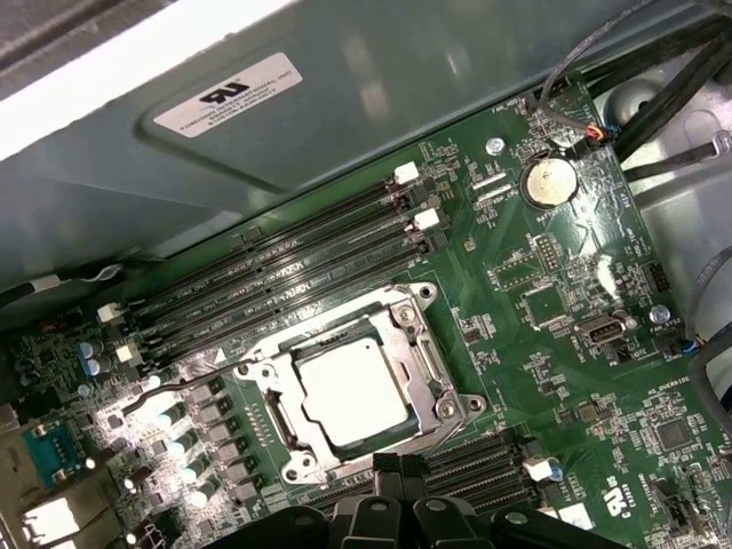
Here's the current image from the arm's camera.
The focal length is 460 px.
### Depth to the round coin battery at 549,178, please. Answer in centimetres. Return JSON.
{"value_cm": 18.9}

### Is it pixel 316,140 or the cpu cover at 426,368 that's farther from the camera? Return JSON.
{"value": "cpu cover at 426,368"}

### Let me know the depth of pixel 60,389. Answer in centimetres. Return JSON.
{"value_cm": 22.9}

### Does pixel 467,145 lie beyond 50cm of the camera? Return JSON.
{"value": false}

### Checking: how far is pixel 448,140 from my camera right now, in centimetres? Return JSON.
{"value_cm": 19.6}

### Distance from the cpu cover at 426,368 to the round coin battery at 549,178, in centimetres? Return JSON.
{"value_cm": 9.6}

